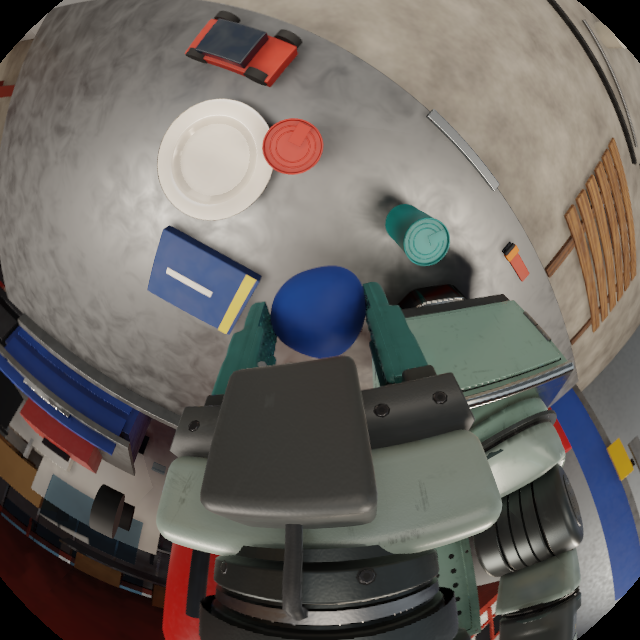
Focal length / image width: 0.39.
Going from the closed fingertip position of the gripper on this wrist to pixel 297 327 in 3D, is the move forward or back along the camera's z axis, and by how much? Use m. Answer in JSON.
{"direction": "back", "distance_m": 0.025}

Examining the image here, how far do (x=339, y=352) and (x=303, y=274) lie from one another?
51 mm

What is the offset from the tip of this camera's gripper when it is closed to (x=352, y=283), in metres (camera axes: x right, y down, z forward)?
(0.020, -0.014, -0.022)

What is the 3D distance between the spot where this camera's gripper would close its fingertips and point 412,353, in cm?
7.8

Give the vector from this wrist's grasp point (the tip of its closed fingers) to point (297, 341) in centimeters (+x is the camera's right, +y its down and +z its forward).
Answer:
(-1.1, 1.8, -2.1)

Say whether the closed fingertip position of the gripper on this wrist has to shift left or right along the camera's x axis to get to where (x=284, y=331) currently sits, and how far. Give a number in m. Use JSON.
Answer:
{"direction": "left", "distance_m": 0.018}

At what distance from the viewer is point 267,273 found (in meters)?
0.39

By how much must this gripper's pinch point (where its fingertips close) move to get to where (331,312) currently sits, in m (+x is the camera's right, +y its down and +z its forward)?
(0.008, 0.002, -0.030)

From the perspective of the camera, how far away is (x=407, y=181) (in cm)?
29.9

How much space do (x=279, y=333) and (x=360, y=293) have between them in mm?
52

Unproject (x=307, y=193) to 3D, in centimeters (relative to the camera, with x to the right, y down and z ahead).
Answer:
(-1.7, -17.6, 31.3)

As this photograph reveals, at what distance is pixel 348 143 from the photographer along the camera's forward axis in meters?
0.27

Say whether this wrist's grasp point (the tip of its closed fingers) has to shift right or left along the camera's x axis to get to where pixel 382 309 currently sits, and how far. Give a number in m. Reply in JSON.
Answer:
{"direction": "right", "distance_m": 0.033}

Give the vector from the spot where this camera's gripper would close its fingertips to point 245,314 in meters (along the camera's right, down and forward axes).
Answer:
(-0.132, -0.004, 0.274)

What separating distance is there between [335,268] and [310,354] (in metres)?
0.05

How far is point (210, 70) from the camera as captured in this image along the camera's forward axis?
0.19m

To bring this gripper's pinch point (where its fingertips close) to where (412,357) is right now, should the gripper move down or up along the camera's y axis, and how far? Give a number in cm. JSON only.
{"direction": "down", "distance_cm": 2.1}

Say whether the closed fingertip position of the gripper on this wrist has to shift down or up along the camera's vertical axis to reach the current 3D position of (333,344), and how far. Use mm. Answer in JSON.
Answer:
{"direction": "down", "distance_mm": 19}

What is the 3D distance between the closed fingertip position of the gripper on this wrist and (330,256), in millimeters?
231

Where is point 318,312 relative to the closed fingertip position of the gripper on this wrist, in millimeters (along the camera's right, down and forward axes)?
(1, 2, -30)
